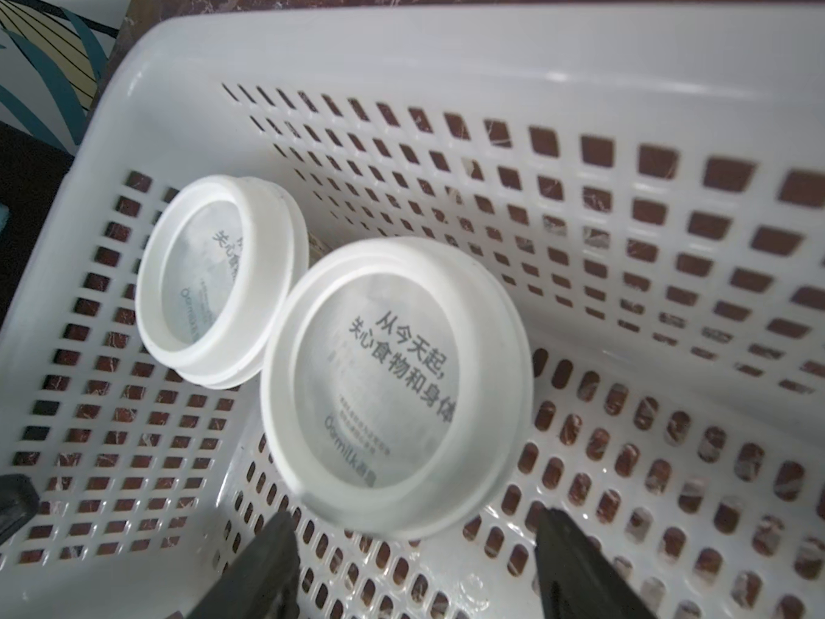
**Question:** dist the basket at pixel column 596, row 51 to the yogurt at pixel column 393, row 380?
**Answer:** Approx. 7.5 cm

